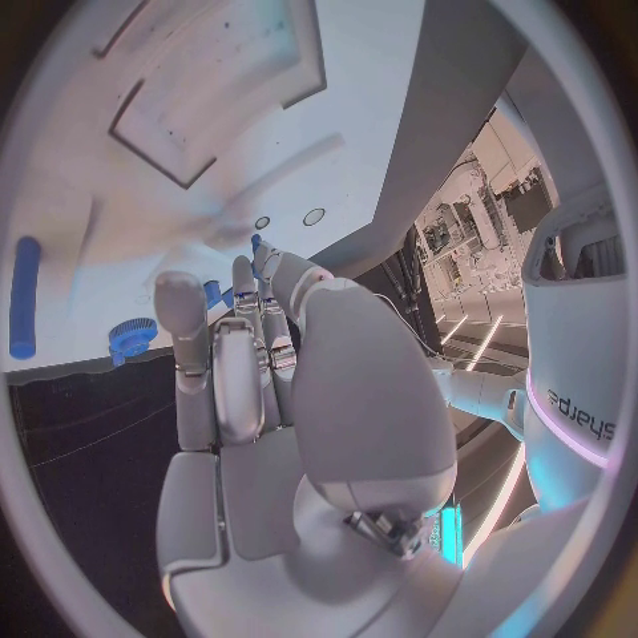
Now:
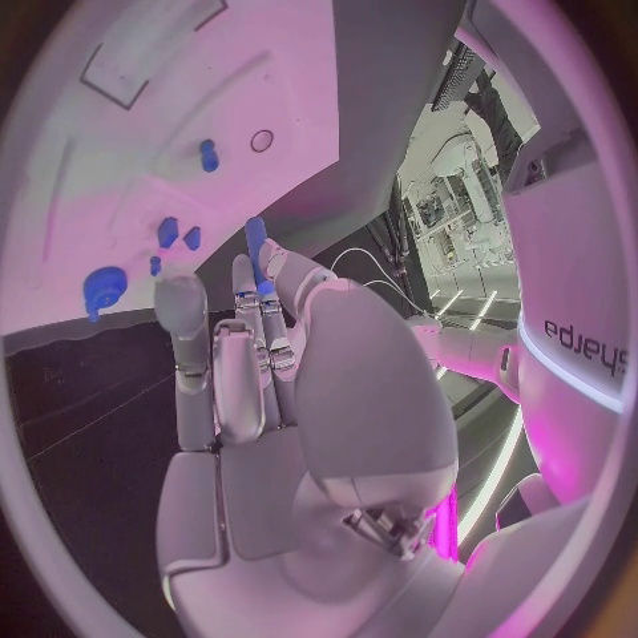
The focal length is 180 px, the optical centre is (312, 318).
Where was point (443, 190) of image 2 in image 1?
[449, 216]
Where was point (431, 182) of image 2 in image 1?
[437, 209]
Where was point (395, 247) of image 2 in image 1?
[408, 285]
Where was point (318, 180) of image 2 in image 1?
[350, 238]
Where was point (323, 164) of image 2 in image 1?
[358, 226]
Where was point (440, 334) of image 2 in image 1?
[452, 376]
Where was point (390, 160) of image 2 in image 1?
[413, 214]
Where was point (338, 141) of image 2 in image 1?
[375, 208]
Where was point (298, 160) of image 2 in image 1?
[338, 226]
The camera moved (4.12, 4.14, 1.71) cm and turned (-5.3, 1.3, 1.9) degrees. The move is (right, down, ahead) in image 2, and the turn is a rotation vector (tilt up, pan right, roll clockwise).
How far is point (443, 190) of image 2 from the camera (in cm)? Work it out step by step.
In image 1: (449, 216)
Lens distortion: too large to triangulate
Estimated depth ≈ 236.5 cm
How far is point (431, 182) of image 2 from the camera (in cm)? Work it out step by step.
In image 1: (437, 209)
Lens distortion: too large to triangulate
Estimated depth ≈ 246.0 cm
